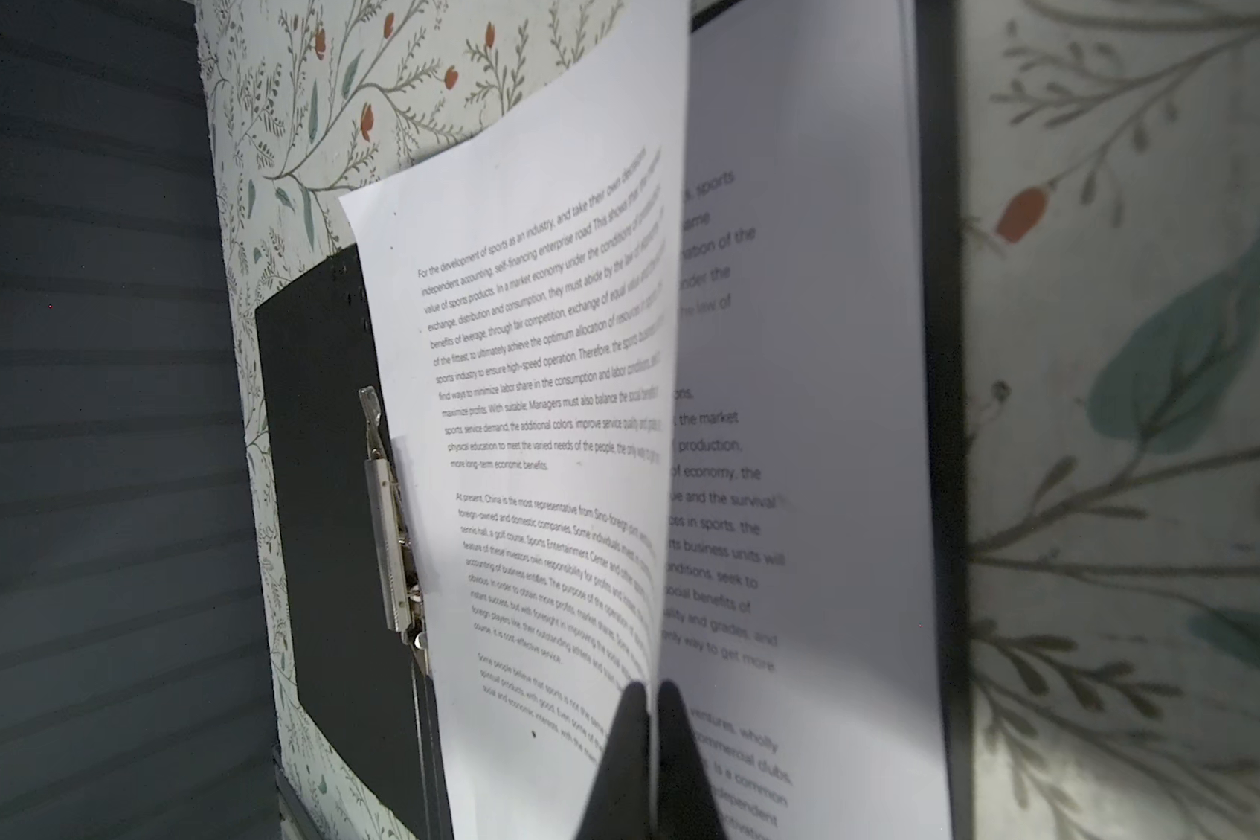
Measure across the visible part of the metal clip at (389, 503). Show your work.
Actual size ≈ 11.1 cm
Endpoints: (374, 388), (408, 646)
Apparent size = √((408 - 374)² + (646 - 388)²) = 260 px
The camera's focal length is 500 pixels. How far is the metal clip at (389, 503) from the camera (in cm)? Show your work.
Distance from the camera = focal length · actual size / apparent size = 500 · 11.1 / 260 = 21.3 cm
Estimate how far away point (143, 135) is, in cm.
45.3
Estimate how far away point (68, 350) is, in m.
0.42
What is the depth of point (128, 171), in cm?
44.6
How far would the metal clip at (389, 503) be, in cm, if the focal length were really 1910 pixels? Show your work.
Distance from the camera = focal length · actual size / apparent size = 1910 · 11.1 / 260 = 81.5 cm
